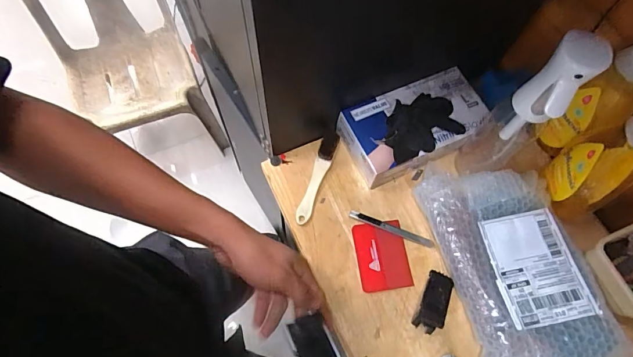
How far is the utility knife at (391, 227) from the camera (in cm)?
58.7
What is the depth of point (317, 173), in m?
0.599
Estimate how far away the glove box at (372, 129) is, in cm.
62.0
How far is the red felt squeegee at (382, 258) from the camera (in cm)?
57.1
